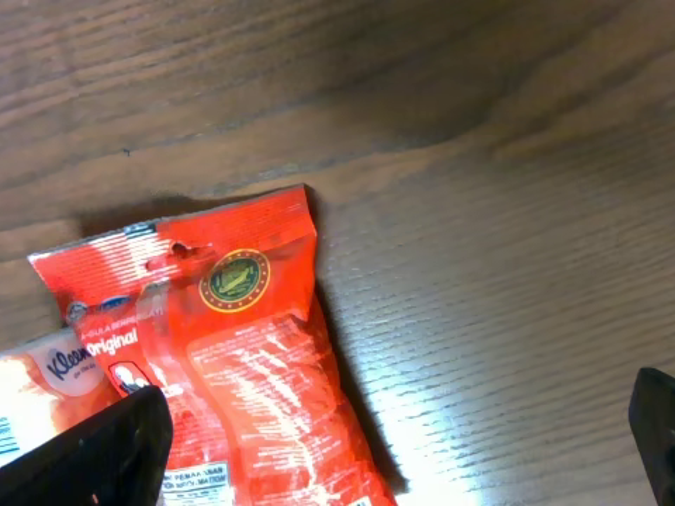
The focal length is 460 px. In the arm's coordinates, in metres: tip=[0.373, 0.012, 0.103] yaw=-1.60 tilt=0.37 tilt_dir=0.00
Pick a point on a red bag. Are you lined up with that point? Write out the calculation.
Red bag: at (186, 294)
Where the gripper would land: (394, 313)
Gap right in the image ≈ -0.082 m
Gap up in the image ≈ 0.013 m
Image right, in the arm's axes = (cos(yaw), sin(yaw)) = (cos(-1.60), sin(-1.60)) = (-0.029, -1.000)
Image up, in the arm's axes = (-sin(yaw), cos(yaw)) = (1.000, -0.029)
Move = gap right * image right + gap up * image up = -0.082 * (-0.029, -1.000) + 0.013 * (1.000, -0.029) = (0.015, 0.082) m
Goal = tip + move = (0.373, 0.012) + (0.015, 0.082) = (0.388, 0.094) m
Distance to move = sqrt(0.015^2 + 0.082^2) = 0.083 m
Lined up (within 0.02 m)? 0.083 >= 0.02, so no
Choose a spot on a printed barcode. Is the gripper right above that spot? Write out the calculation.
Printed barcode: at (4, 443)
Where the gripper would land: (394, 313)
Gap right in the image ≈ -0.137 m
Gap up in the image ≈ -0.037 m
Image right, in the arm's axes = (cos(yaw), sin(yaw)) = (cos(-1.60), sin(-1.60)) = (-0.029, -1.000)
Image up, in the arm's axes = (-sin(yaw), cos(yaw)) = (1.000, -0.029)
Move = gap right * image right + gap up * image up = -0.137 * (-0.029, -1.000) + (-0.037) * (1.000, -0.029) = (-0.033, 0.138) m
Goal = tip + move = (0.373, 0.012) + (-0.033, 0.138) = (0.340, 0.150) m
Distance to move = sqrt((-0.033)^2 + 0.138^2) = 0.142 m
Lined up (within 0.02 m)? 0.142 >= 0.02, so no
